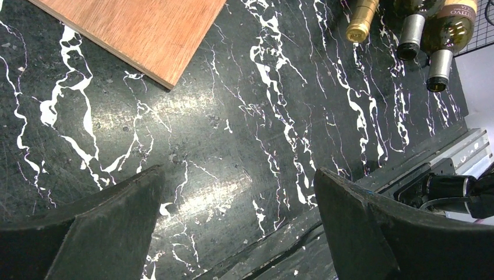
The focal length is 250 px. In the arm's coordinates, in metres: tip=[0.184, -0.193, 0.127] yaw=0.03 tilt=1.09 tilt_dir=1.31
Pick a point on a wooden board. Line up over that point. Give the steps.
Wooden board: at (150, 31)
Spot straight below the gripper: (183, 174)
Gap right in the image ≈ -0.041 m
Gap up in the image ≈ 0.131 m
Image right, in the arm's axes = (cos(yaw), sin(yaw)) = (cos(0.03), sin(0.03)) = (1.000, 0.030)
Image up, in the arm's axes = (-sin(yaw), cos(yaw)) = (-0.030, 1.000)
Move = gap right × image right + gap up × image up = -0.041 × (1.000, 0.030) + 0.131 × (-0.030, 1.000) = (-0.045, 0.130) m
Goal = tip + move = (0.184, -0.193) + (-0.045, 0.130) = (0.139, -0.063) m
Length of the move = √((-0.045)² + 0.130²) = 0.138 m
Lined up already (within 0.02 m)? 0.138 ≥ 0.02, so no
